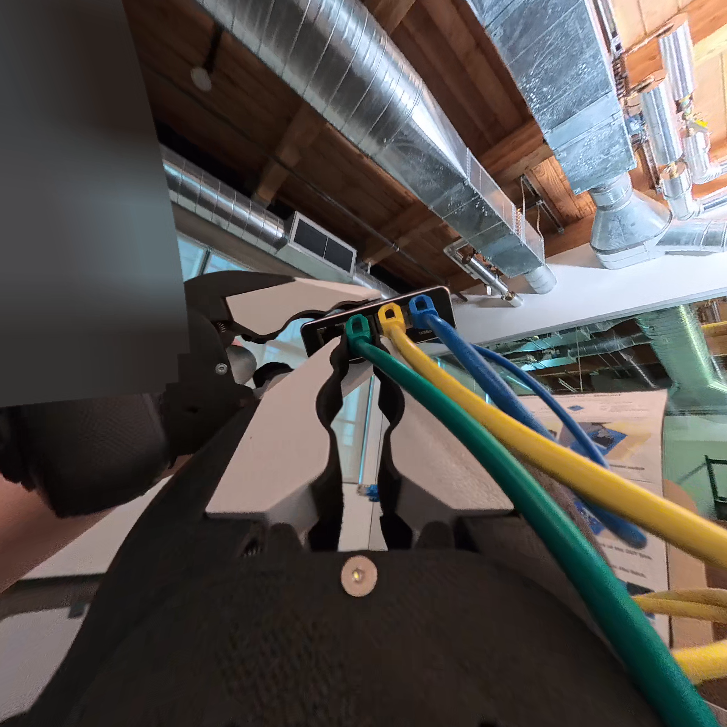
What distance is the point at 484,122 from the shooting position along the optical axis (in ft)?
7.288

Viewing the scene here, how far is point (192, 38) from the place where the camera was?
6.470 ft

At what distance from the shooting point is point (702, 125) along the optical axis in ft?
5.534

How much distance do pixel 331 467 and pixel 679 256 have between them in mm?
3303

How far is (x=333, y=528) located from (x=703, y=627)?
1.388 ft

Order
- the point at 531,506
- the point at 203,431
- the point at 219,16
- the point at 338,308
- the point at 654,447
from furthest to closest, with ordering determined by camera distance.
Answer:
the point at 219,16
the point at 654,447
the point at 338,308
the point at 203,431
the point at 531,506

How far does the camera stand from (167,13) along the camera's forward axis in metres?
1.875

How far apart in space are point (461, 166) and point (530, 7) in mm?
675

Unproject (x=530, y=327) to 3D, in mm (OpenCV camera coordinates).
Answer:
(1632, -353, 2978)

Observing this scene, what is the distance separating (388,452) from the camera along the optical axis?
0.254 ft

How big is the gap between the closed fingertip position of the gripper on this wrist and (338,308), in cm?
4.3

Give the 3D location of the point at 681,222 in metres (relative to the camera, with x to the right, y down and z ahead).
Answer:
(2.184, -0.970, 2.093)

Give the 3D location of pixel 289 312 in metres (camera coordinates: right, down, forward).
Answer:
(-0.042, -0.029, 0.171)

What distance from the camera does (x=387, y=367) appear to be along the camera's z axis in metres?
0.102

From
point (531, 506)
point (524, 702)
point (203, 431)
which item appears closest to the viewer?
point (524, 702)

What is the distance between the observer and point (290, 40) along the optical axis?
1342 mm

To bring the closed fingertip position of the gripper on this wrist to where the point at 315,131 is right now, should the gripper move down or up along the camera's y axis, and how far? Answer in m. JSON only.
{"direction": "up", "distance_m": 1.616}

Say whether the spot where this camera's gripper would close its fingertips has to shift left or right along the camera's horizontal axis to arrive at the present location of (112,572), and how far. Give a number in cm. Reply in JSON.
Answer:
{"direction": "left", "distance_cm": 4.3}

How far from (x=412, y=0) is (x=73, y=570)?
12.650ft

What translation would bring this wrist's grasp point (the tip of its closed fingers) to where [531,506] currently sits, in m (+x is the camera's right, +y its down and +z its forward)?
(0.034, 0.039, -0.095)

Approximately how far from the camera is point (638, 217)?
2099 mm

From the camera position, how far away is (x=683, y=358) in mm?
3978

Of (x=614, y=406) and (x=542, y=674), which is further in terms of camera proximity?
(x=614, y=406)

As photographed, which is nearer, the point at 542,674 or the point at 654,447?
the point at 542,674

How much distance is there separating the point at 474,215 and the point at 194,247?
2.525 m

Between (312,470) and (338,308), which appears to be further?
(338,308)

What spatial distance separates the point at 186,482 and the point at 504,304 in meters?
3.618
